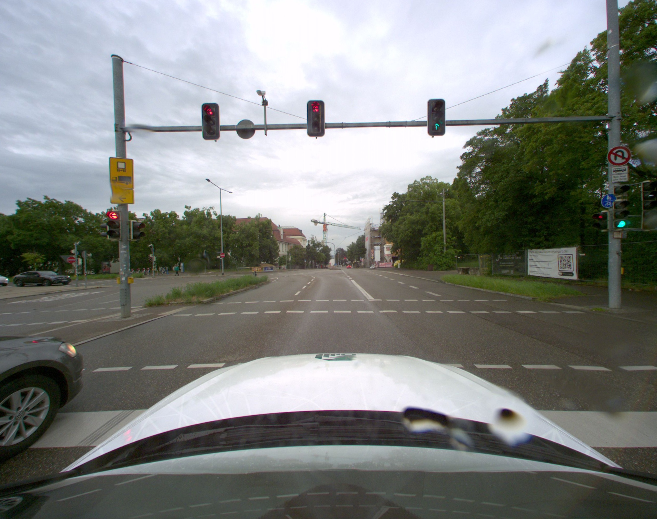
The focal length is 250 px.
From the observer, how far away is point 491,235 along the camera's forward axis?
18.4 m

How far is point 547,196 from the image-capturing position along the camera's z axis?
483 inches

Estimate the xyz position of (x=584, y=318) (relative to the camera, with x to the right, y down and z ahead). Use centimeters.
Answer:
(681, 154, 652)

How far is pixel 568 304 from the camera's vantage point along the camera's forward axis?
27.6 ft

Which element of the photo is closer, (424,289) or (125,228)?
(424,289)

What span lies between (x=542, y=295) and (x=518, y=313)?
12.4 feet

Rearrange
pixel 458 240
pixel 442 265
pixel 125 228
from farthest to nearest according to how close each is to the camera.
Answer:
pixel 125 228 > pixel 458 240 > pixel 442 265

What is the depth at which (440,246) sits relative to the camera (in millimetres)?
33682

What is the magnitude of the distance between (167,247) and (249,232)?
17.3 metres

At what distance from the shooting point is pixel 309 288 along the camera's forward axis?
1418 centimetres

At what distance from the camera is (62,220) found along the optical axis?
41812 millimetres

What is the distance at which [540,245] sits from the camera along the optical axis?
612 inches

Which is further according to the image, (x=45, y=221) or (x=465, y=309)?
(x=45, y=221)

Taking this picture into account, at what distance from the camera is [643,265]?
10436 millimetres

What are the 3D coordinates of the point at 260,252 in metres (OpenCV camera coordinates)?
(-16.01, -1.59, 59.01)

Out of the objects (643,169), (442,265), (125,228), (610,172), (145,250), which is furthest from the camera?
(145,250)

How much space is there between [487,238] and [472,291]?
797 cm

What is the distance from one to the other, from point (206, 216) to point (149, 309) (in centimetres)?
4785

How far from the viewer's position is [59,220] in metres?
40.8

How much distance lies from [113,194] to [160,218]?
5217 centimetres

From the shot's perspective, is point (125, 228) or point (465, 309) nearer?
point (465, 309)

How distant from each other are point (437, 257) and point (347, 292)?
25314 mm

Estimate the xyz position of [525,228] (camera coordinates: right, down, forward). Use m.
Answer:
(12.75, -1.99, 15.89)
